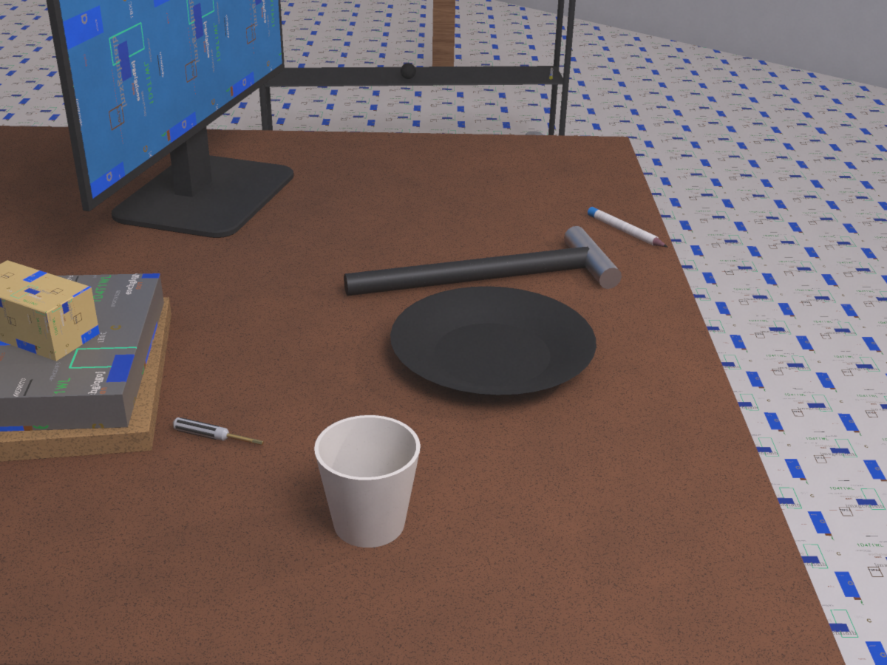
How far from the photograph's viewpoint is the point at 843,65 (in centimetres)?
399.5

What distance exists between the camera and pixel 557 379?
1.00 meters

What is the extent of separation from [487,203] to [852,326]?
1.39 m

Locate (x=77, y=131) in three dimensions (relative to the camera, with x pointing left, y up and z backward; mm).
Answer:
(374, 205, -1079)

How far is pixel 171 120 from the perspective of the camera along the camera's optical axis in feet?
4.12

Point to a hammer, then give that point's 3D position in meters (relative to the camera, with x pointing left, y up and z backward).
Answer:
(491, 268), at (-0.055, 0.072, -1.188)

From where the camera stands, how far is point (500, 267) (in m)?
1.19

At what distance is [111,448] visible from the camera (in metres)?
0.92

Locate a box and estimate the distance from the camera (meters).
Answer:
[44,311], 0.913 meters

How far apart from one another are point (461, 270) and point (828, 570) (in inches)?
38.10

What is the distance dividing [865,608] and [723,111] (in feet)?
7.72

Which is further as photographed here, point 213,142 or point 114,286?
point 213,142

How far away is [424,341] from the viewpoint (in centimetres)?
107.2

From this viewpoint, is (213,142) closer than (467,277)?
No

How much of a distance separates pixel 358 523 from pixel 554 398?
0.27 metres

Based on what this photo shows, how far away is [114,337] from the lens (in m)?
0.97

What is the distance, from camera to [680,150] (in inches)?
132.15

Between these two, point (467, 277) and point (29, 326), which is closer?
point (29, 326)

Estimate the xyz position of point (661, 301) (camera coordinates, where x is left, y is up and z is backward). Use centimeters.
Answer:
(-24.2, 3.4, -116.8)
